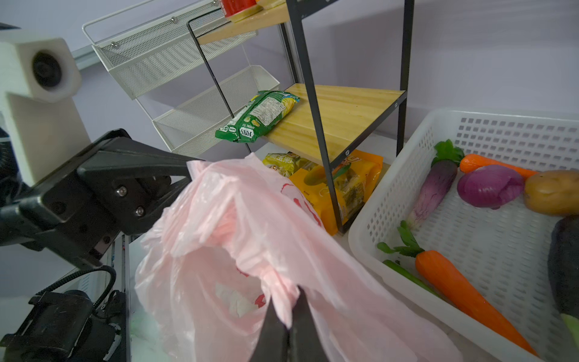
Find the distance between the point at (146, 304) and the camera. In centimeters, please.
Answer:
approx. 11.3 centimeters
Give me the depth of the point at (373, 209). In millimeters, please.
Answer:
approx. 293 millimeters
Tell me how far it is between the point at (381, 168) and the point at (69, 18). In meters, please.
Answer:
approx. 0.688 meters
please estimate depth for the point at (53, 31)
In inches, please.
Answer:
approx. 15.9 inches
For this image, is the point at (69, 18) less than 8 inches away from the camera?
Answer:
no
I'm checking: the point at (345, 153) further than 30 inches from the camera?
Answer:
no
